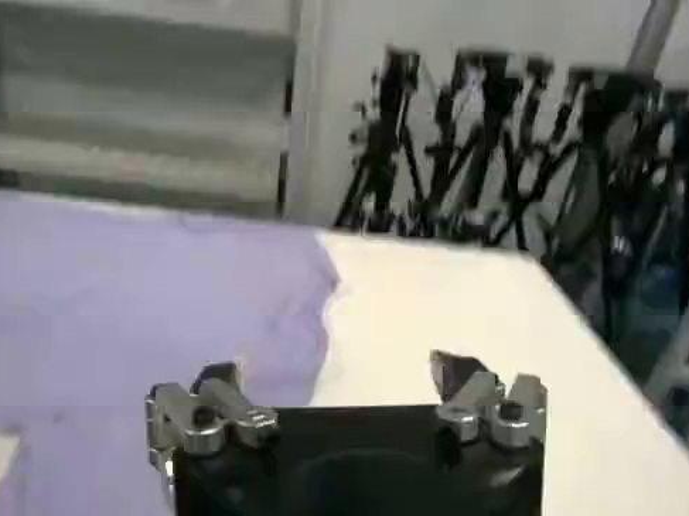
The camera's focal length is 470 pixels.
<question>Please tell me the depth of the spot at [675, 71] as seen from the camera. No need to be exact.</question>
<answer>around 5 feet</answer>
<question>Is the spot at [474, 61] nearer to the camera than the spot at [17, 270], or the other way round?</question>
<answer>the spot at [17, 270]</answer>
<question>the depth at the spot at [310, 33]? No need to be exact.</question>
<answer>around 4 feet</answer>
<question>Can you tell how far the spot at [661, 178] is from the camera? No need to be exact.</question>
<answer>around 4 feet</answer>
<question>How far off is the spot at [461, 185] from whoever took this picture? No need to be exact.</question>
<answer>around 4 feet</answer>
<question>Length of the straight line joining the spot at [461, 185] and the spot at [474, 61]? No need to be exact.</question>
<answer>around 1 foot</answer>
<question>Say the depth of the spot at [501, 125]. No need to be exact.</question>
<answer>around 4 feet</answer>
